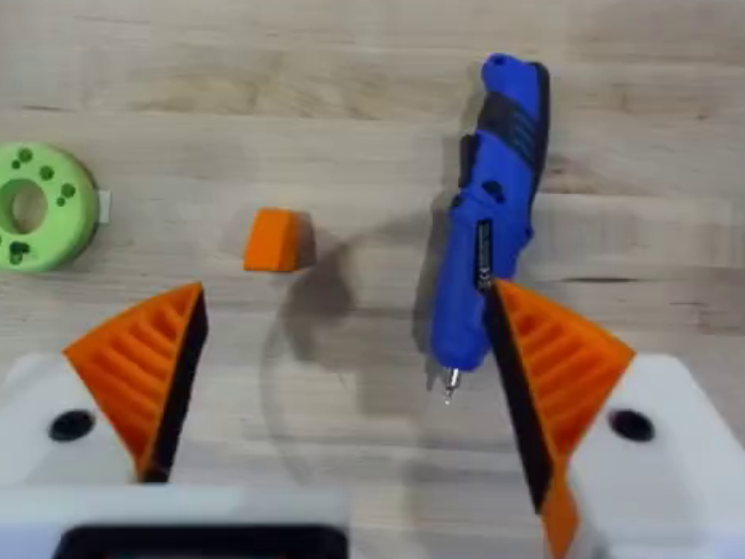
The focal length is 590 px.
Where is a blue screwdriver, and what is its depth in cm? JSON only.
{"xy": [499, 215], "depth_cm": 36.5}
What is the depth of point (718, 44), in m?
0.403
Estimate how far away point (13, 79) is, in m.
0.418
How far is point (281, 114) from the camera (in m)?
0.411
